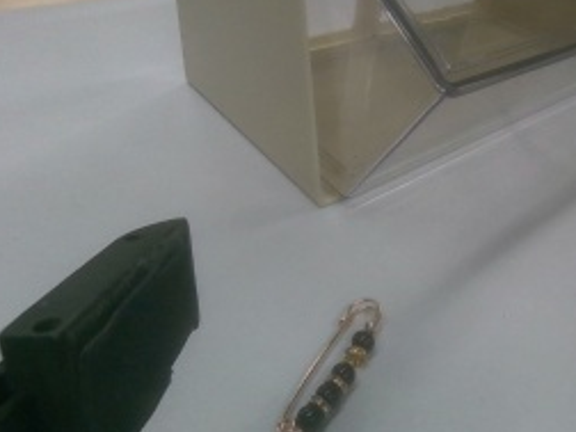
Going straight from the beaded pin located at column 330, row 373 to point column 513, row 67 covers 117 millimetres.
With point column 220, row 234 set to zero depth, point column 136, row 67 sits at 93 millimetres.
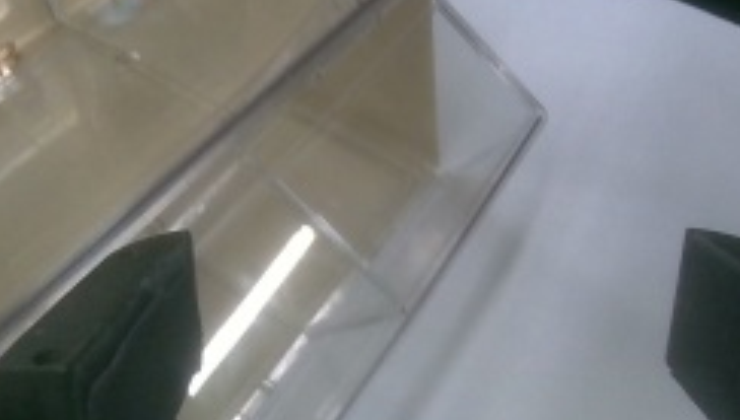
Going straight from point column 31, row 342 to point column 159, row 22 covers 205 millimetres.
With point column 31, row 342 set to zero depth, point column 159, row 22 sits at 182 millimetres.
